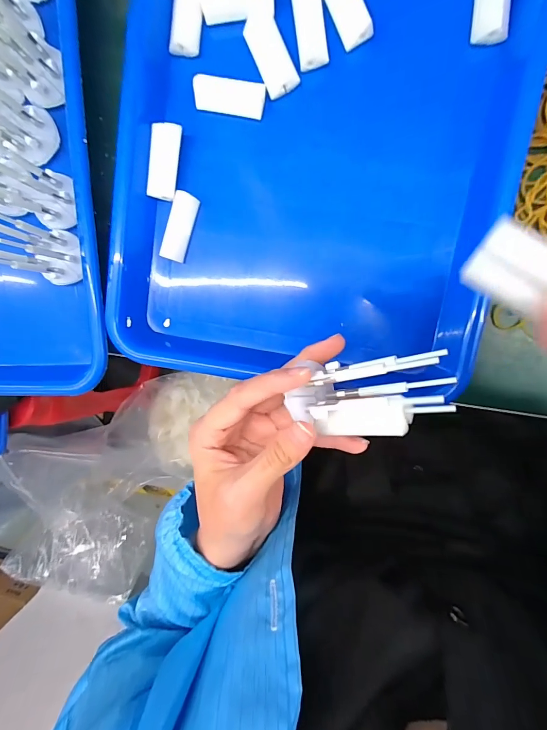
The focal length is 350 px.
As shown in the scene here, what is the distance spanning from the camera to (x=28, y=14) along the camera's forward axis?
239mm

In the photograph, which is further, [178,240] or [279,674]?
[178,240]

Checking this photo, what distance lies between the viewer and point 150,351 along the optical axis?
0.855ft

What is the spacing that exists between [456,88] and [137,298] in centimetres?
25.1

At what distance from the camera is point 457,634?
0.555ft

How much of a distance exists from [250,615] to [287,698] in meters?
0.04

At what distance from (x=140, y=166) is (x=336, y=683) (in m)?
0.31

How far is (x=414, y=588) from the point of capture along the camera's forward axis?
0.613ft

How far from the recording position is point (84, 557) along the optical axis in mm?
1024

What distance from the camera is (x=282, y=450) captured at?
174mm

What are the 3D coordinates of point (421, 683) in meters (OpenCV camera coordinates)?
(0.066, 0.142, 0.155)

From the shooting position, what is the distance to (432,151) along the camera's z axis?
0.762ft

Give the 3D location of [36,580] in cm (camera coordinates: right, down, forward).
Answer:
(-65.3, 59.3, 95.6)

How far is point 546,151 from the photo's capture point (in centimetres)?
22.5

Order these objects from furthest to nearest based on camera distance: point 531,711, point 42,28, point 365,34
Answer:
point 42,28 > point 365,34 > point 531,711

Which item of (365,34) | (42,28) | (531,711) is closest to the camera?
(531,711)

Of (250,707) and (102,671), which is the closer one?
(250,707)

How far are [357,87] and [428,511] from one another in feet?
1.02

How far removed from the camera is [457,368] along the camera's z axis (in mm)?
227

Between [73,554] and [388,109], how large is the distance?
1236mm

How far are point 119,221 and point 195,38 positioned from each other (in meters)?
0.13

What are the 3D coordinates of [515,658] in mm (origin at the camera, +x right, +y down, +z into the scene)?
(114, 138, 163)
